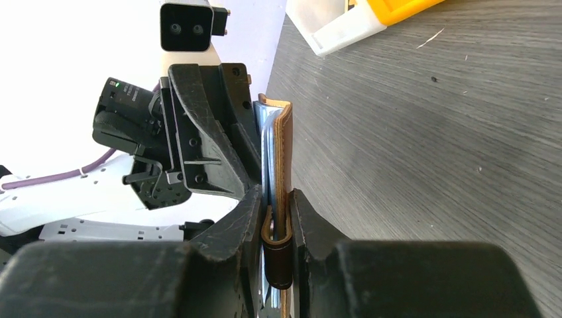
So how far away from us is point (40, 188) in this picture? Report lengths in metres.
about 0.335 m
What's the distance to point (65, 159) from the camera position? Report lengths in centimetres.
about 66.1 cm
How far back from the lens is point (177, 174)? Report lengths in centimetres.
about 24.1 cm
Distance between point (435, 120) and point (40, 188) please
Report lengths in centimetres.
about 42.4 cm
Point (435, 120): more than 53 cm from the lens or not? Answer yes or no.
no
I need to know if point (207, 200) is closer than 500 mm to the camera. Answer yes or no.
no
